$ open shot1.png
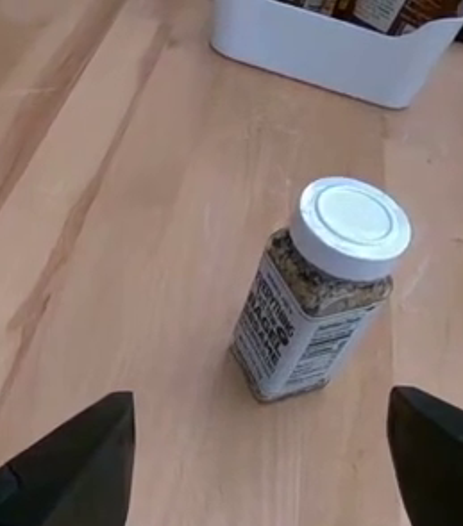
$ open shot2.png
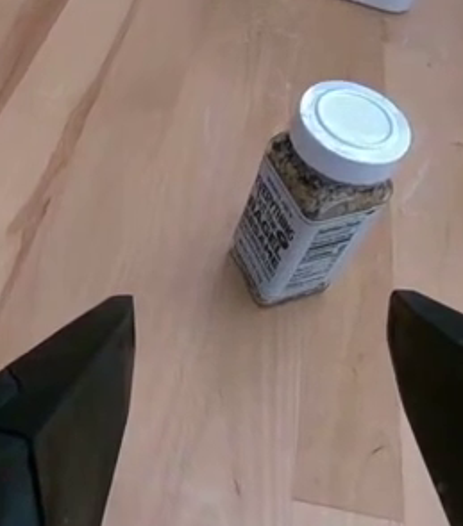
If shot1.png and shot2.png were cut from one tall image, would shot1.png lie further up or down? up
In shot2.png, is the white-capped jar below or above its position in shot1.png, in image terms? above
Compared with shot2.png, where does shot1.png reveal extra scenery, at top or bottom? top
